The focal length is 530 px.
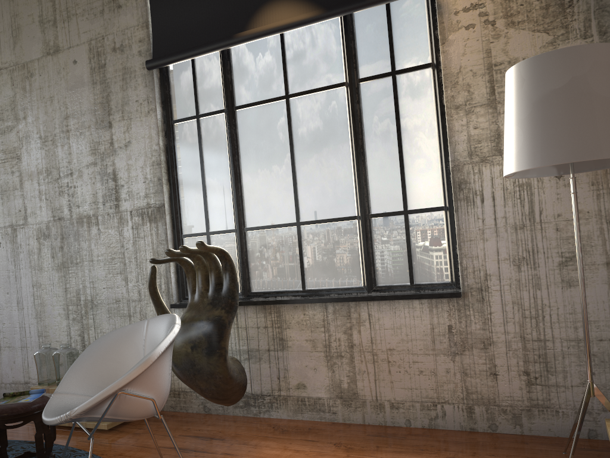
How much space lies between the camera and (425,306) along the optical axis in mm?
3786

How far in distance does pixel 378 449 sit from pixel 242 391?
1099 mm

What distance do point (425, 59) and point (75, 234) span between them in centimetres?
364

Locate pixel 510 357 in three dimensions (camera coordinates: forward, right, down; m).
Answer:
(3.56, 1.39, 0.75)

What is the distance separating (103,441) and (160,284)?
1378mm

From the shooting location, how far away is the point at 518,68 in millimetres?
2751

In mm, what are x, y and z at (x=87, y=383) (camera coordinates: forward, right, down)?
(3273, -1350, 849)

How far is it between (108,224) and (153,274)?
1.30m

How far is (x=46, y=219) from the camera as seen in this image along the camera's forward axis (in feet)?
17.6

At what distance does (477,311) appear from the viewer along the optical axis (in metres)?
3.64

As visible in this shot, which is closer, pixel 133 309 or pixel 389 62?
pixel 389 62

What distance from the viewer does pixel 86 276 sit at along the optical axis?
516cm

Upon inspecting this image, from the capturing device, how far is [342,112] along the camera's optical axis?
4.11 metres

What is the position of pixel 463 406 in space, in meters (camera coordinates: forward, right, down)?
(3.70, 1.11, 1.12)

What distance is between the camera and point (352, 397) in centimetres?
404

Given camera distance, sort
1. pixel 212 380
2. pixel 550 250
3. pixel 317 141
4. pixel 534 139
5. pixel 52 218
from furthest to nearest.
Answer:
pixel 52 218, pixel 317 141, pixel 212 380, pixel 550 250, pixel 534 139

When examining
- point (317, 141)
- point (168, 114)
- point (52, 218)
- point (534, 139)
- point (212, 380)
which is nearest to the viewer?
point (534, 139)

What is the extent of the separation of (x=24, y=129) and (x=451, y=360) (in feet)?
15.6

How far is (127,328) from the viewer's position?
3.51 metres

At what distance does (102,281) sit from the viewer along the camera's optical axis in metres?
5.08

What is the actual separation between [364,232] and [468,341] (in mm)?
1083

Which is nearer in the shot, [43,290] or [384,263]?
[384,263]

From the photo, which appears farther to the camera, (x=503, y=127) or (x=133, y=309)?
(x=133, y=309)
